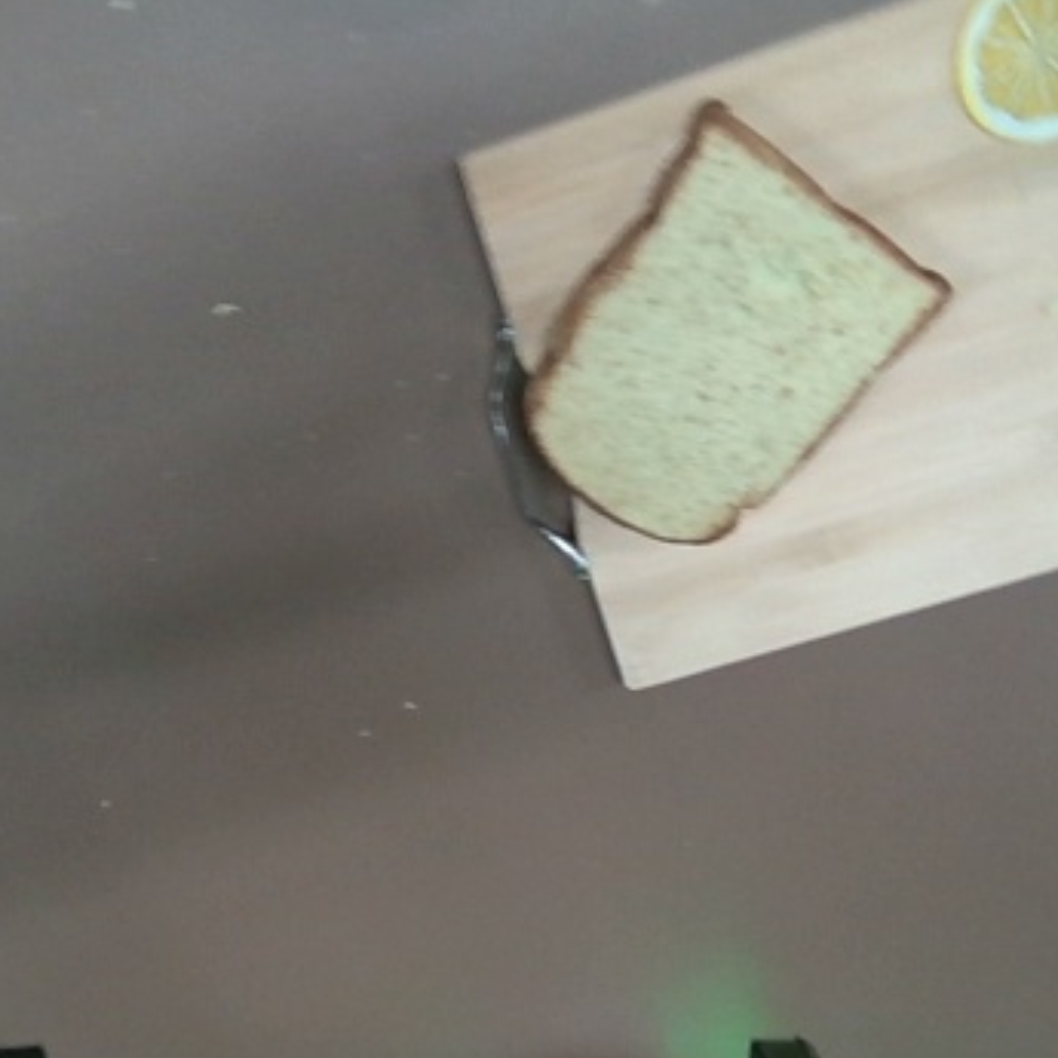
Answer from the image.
> Relative to the cutting board located at column 982, row 470, is the camera's pointing error a rightward one?
no
> If an object at the centre and the cutting board located at column 982, row 470 were listed from right to left, would the cutting board located at column 982, row 470 be listed before or after the centre object?
before
